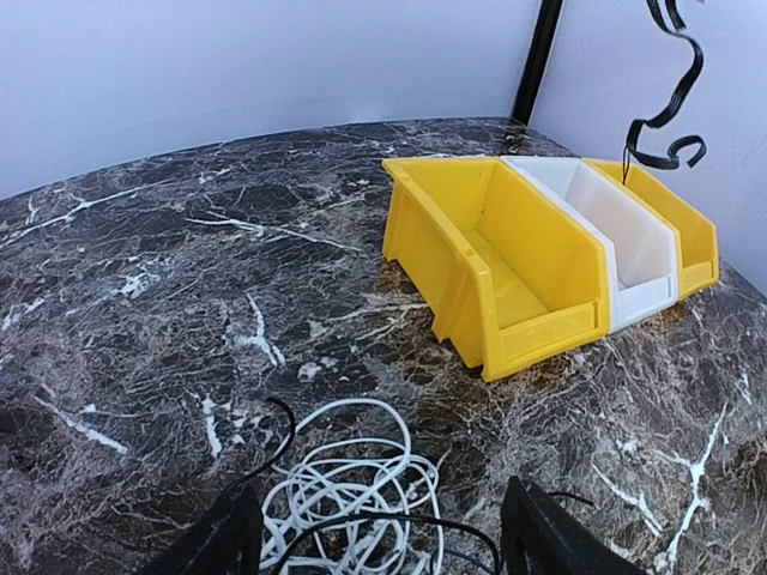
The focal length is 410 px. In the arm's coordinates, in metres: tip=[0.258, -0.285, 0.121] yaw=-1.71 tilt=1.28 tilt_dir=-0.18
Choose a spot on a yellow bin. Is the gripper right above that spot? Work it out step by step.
Yellow bin: at (509, 274)
Where the gripper would land: (347, 574)
Offset right in the image ≈ 0.132 m
Offset up in the image ≈ 0.239 m
Image right, in the arm's axes = (cos(yaw), sin(yaw)) = (cos(-1.71), sin(-1.71)) = (-0.139, -0.990)
Image up, in the arm's axes = (-sin(yaw), cos(yaw)) = (0.990, -0.139)
Move = offset right × image right + offset up × image up = 0.132 × (-0.139, -0.990) + 0.239 × (0.990, -0.139) = (0.218, -0.164) m
New position = tip + move = (0.258, -0.285) + (0.218, -0.164) = (0.476, -0.449) m
Length of the move = √(0.218² + (-0.164)²) = 0.273 m
Lined up (within 0.02 m)? 0.273 ≥ 0.02, so no
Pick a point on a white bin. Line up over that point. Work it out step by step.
White bin: at (640, 246)
Where the gripper would land: (347, 574)
Offset right in the image ≈ 0.263 m
Offset up in the image ≈ 0.249 m
Image right, in the arm's axes = (cos(yaw), sin(yaw)) = (cos(-1.71), sin(-1.71)) = (-0.139, -0.990)
Image up, in the arm's axes = (-sin(yaw), cos(yaw)) = (0.990, -0.139)
Move = offset right × image right + offset up × image up = 0.263 × (-0.139, -0.990) + 0.249 × (0.990, -0.139) = (0.210, -0.295) m
New position = tip + move = (0.258, -0.285) + (0.210, -0.295) = (0.468, -0.580) m
Length of the move = √(0.210² + (-0.295)²) = 0.362 m
Lined up already (within 0.02 m)? 0.362 ≥ 0.02, so no
